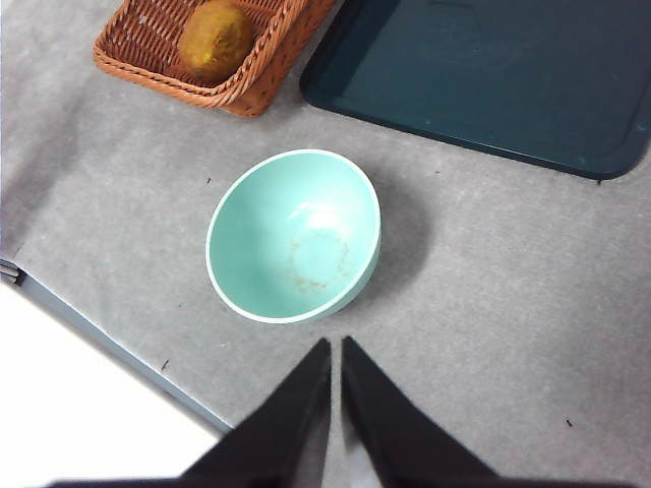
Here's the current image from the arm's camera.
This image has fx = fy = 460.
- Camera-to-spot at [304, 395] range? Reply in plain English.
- Somewhere near 8.9 centimeters.
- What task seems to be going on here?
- Unclear, perhaps moving items between containers
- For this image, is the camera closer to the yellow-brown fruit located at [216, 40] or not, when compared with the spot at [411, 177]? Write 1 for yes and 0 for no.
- 0
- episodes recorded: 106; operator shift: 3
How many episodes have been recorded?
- 106 episodes
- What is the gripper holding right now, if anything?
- Nothing that can be seen
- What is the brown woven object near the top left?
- It is a wicker basket.
